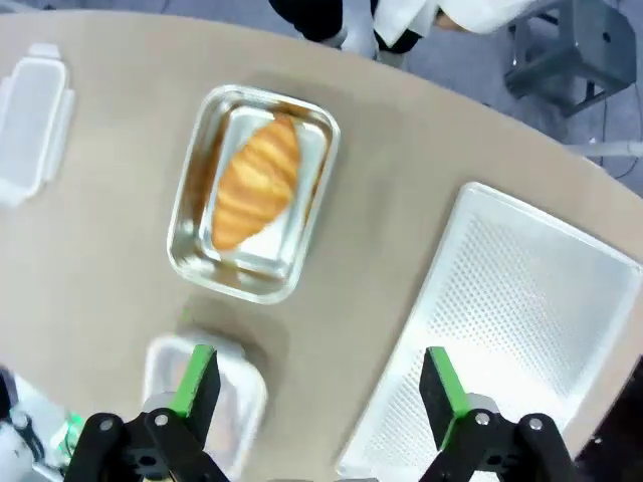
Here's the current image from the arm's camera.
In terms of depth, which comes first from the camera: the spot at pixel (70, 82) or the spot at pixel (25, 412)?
Of the spot at pixel (70, 82) and the spot at pixel (25, 412), the lower depth value goes to the spot at pixel (70, 82).
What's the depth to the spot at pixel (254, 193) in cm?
Looking through the camera, the spot at pixel (254, 193) is about 32.0 cm away.
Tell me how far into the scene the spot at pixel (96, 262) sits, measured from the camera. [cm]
From the lens, the spot at pixel (96, 262) is about 39.6 cm away.
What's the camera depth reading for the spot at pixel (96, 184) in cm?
Relative to the camera, the spot at pixel (96, 184) sits at a depth of 37.4 cm.
